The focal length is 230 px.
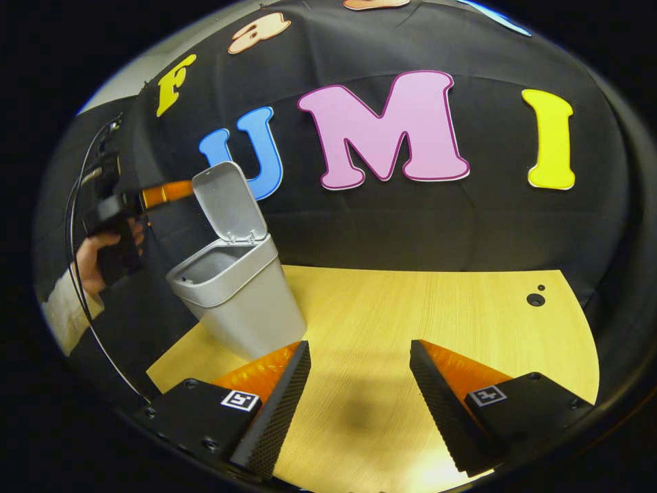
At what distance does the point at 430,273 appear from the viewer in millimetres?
633

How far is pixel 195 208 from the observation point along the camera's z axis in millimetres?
1009

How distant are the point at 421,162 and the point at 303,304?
0.557 m

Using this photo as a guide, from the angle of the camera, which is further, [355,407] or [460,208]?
[460,208]

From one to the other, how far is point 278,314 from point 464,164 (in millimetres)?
589

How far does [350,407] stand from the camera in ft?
0.990

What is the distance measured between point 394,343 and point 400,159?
489 millimetres

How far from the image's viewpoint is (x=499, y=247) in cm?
48.3

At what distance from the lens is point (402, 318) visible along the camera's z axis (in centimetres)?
49.4

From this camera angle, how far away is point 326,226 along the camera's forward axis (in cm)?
69.9

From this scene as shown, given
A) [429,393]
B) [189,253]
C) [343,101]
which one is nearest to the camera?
[429,393]

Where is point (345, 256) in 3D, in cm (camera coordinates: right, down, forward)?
(5.9, 3.8, 74.2)

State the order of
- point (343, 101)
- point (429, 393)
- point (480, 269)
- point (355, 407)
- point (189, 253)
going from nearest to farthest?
1. point (429, 393)
2. point (355, 407)
3. point (343, 101)
4. point (480, 269)
5. point (189, 253)

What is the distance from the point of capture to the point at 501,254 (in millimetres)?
492

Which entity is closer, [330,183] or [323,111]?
[323,111]

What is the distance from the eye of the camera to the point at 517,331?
32.5cm

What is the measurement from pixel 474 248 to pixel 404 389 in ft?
1.516

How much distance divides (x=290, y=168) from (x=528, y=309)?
31.85 inches

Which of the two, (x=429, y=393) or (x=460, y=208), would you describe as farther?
(x=460, y=208)

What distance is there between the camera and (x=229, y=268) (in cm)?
36.7

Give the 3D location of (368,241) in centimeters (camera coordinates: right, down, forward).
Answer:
(12.3, -1.8, 66.5)

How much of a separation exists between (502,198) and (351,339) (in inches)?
21.63

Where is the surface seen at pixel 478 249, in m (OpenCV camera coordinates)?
(0.424, 0.007, 0.521)
